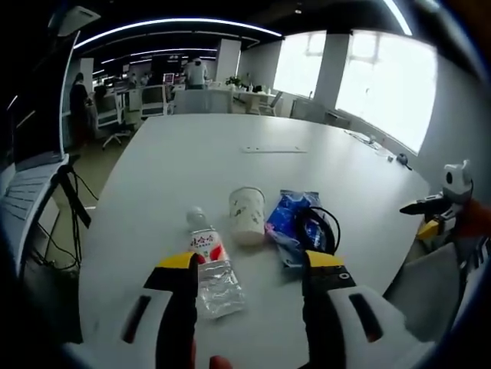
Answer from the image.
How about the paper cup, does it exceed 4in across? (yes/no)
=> No.
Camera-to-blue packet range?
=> Around 9.9in.
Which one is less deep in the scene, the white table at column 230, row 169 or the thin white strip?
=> The white table.
